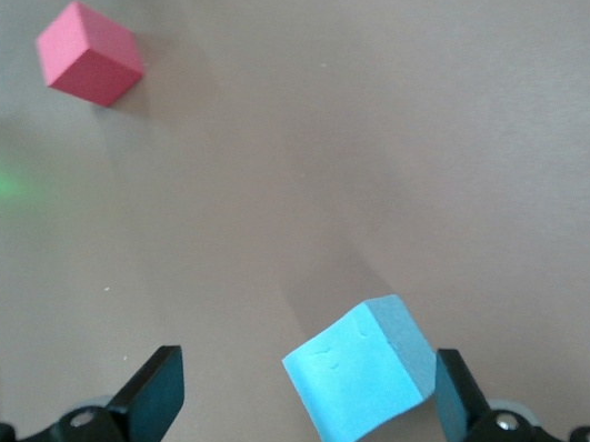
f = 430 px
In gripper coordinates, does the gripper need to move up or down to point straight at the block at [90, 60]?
up
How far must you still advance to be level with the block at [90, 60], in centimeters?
24.0 centimeters
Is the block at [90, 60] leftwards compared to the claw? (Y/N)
Y
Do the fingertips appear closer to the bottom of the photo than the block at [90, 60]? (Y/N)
Y
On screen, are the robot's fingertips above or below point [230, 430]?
above
